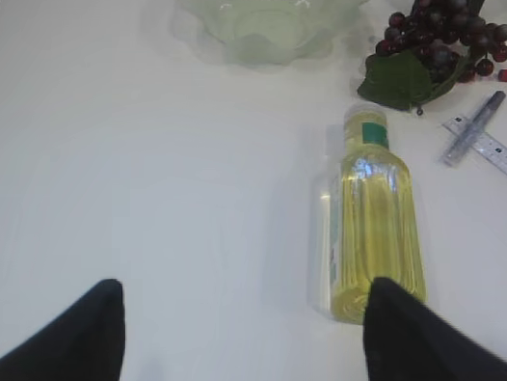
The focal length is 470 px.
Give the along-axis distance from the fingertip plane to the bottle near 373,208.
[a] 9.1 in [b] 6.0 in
a
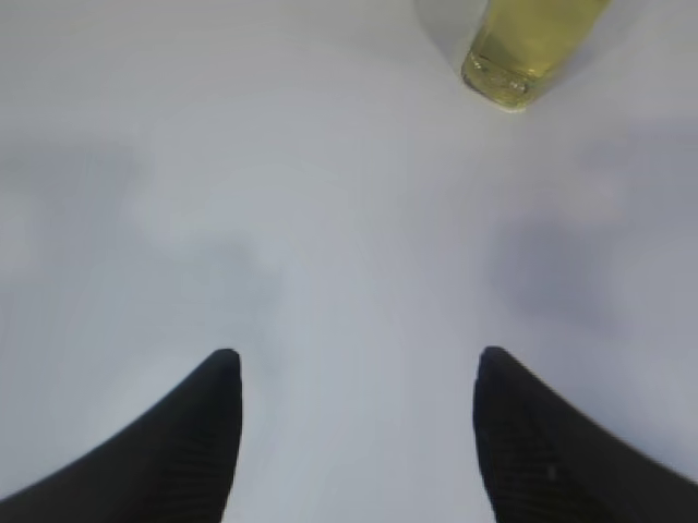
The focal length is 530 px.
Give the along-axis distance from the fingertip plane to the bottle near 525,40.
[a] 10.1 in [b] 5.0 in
a
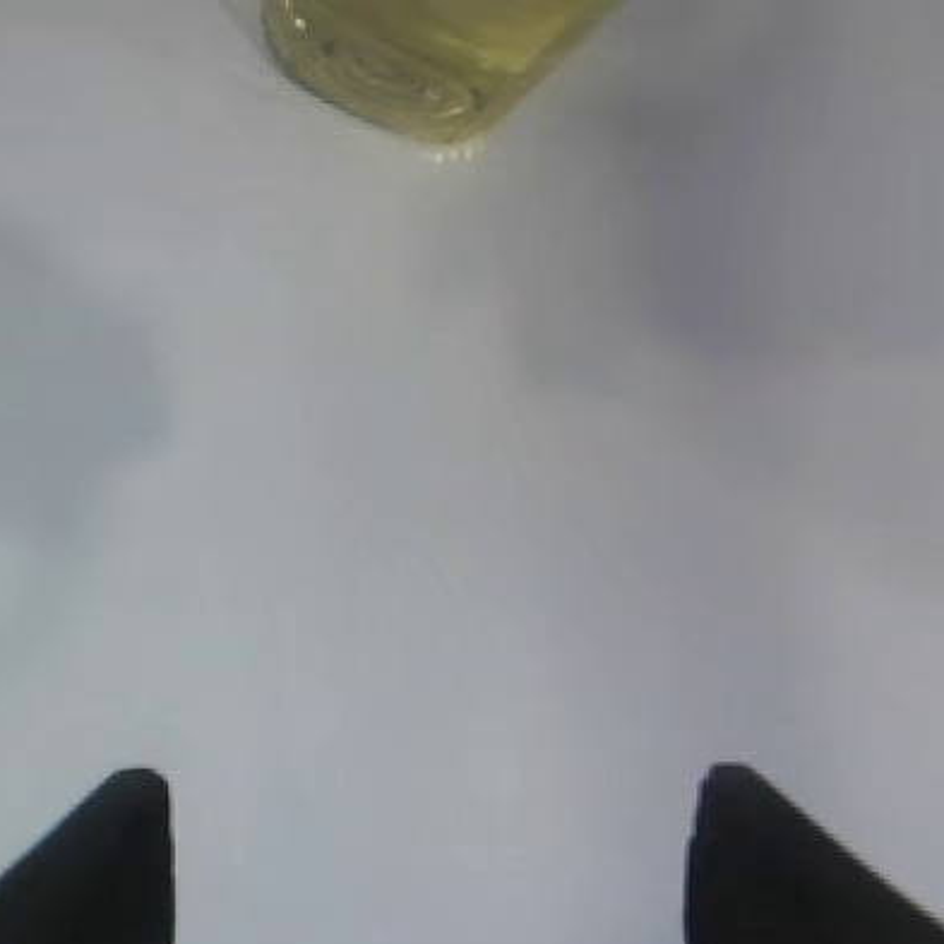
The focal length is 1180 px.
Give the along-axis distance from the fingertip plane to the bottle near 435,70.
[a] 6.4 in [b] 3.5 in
a
